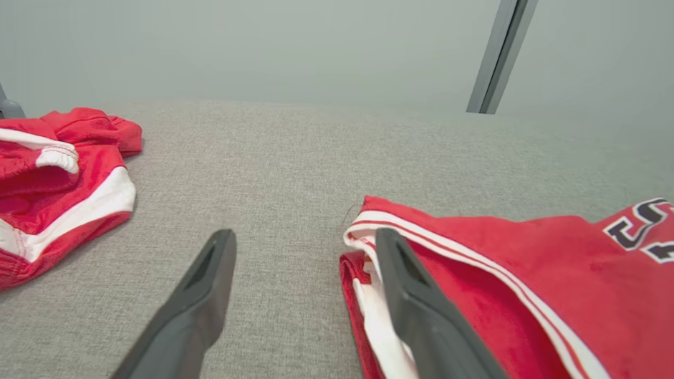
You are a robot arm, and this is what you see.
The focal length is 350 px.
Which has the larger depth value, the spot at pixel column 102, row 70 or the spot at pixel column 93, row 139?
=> the spot at pixel column 102, row 70
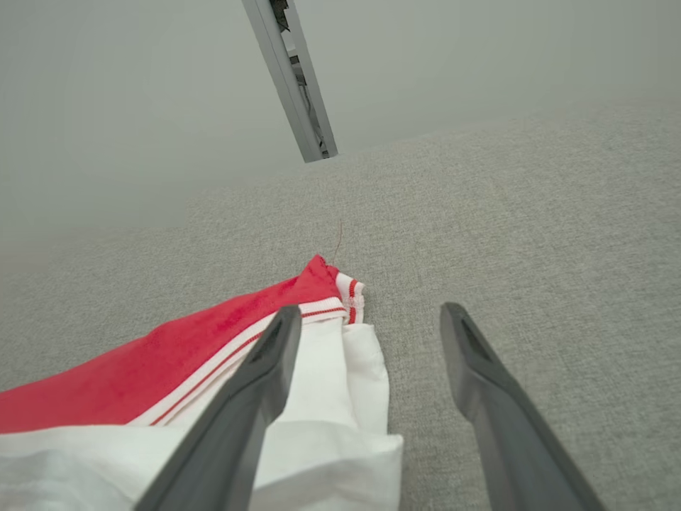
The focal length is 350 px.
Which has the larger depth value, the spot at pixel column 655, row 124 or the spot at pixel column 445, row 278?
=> the spot at pixel column 655, row 124
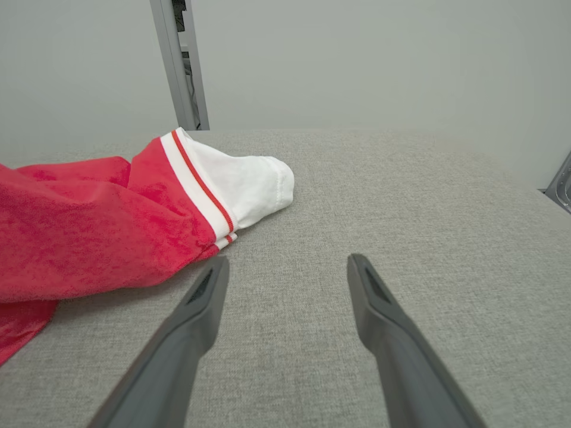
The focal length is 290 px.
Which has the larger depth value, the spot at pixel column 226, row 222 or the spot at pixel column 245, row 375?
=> the spot at pixel column 226, row 222
